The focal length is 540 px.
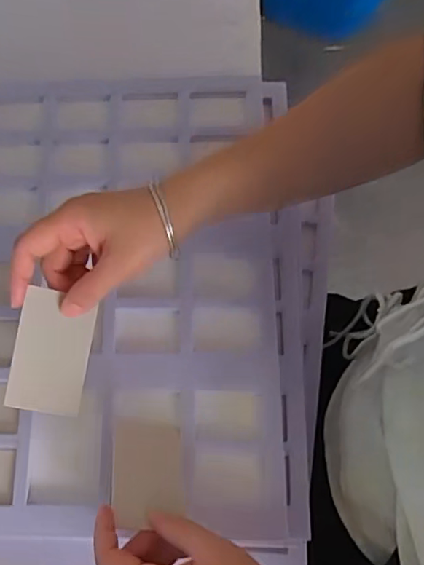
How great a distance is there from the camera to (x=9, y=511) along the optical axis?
38.0 cm

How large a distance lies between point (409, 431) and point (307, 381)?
0.123 metres

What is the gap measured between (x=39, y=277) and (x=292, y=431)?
234mm

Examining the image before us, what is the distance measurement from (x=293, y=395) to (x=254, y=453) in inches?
2.45

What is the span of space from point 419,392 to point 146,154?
1.058ft

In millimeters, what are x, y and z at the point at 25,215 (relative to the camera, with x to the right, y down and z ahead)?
(-174, -59, 498)

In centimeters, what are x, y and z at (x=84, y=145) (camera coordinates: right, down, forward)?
(-12.4, -12.5, 53.0)

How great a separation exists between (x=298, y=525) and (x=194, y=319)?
183mm

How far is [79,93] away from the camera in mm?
554

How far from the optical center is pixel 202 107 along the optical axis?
558mm

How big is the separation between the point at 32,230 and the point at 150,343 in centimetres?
13.8

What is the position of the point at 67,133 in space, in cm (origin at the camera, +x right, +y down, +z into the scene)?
(-14.1, -13.7, 53.3)

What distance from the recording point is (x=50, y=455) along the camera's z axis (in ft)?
1.345

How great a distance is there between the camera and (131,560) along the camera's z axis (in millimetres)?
311

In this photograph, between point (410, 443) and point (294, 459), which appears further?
point (294, 459)

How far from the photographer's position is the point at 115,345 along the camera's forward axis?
0.445 metres

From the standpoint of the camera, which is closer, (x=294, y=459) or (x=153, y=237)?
(x=153, y=237)

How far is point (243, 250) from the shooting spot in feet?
1.626

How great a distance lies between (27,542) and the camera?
37.8 cm

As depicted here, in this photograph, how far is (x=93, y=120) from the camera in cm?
54.5
